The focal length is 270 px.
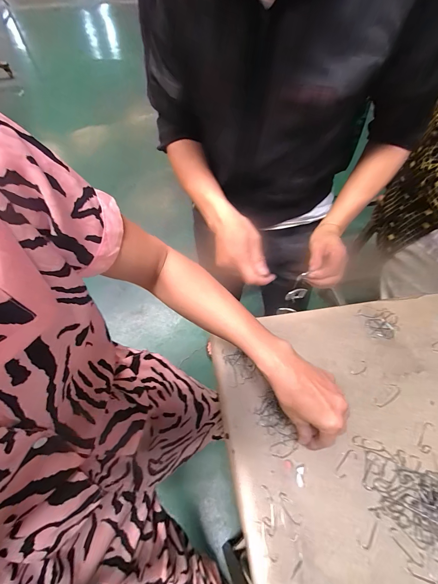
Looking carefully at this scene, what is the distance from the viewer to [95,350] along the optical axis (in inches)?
13.84

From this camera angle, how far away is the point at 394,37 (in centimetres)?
31.1

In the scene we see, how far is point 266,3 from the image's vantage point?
30.3cm

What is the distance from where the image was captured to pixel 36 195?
0.624 ft

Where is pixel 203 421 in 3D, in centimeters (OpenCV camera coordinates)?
(-3.2, 27.0, 56.2)

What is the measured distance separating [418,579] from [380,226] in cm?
79.2

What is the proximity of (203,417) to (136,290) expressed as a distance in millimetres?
937

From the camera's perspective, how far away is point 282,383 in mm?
301

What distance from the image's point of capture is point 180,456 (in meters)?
0.53

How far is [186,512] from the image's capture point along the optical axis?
972 mm

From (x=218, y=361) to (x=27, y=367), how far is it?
10.73 inches

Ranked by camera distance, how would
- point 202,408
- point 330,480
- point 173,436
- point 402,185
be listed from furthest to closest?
point 402,185
point 202,408
point 173,436
point 330,480

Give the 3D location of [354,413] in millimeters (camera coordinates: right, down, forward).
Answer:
(201, 180, 399)

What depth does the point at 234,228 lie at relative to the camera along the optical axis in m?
0.39

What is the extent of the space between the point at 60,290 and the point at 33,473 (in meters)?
0.19

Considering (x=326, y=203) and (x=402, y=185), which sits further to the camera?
(x=402, y=185)

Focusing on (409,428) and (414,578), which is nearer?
(414,578)

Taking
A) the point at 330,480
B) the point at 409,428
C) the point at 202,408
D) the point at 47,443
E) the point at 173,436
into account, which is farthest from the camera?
the point at 202,408

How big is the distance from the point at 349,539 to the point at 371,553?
0.084 ft

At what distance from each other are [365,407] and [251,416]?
0.17 metres

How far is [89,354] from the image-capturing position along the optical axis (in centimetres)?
34.4

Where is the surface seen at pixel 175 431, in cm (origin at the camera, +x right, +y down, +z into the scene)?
(-8.0, 25.6, 49.4)

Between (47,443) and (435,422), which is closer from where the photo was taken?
(47,443)
